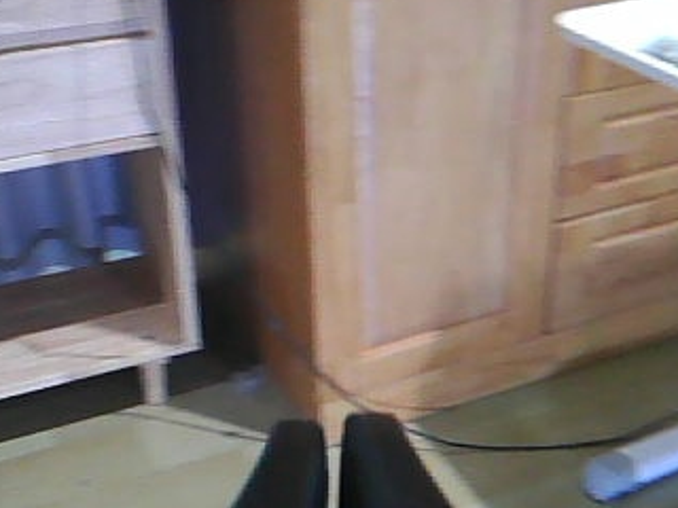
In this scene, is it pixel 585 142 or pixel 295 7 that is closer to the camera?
pixel 295 7

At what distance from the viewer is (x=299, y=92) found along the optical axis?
123.5 cm

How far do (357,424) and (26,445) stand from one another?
5.022 feet

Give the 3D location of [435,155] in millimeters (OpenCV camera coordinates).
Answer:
(123, -126, 1332)

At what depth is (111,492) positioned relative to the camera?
1.466m

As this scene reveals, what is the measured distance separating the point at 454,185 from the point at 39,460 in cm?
72.2

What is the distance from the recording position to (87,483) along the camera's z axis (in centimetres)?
148.4

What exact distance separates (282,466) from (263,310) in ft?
4.899

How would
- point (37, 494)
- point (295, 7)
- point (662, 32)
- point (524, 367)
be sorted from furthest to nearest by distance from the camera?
point (524, 367), point (37, 494), point (295, 7), point (662, 32)

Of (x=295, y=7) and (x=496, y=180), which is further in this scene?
(x=496, y=180)

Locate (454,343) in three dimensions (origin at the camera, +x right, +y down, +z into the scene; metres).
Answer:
(0.165, 0.129, 1.499)

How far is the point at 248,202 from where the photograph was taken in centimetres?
151.2

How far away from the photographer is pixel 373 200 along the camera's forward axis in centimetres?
132.4

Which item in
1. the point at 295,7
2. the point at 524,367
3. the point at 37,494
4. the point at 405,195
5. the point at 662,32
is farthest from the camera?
the point at 524,367

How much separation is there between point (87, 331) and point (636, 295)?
84.5 centimetres

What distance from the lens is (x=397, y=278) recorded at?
1404 millimetres

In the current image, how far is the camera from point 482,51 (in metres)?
1.287

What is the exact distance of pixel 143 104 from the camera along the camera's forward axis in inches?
53.97

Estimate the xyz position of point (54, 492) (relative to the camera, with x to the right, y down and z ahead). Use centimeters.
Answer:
(-39.7, 33.2, 146.9)

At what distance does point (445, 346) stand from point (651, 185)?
1.243 feet

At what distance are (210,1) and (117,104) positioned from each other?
0.776 ft

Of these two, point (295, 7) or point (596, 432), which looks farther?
point (596, 432)

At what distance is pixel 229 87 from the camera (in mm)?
1495
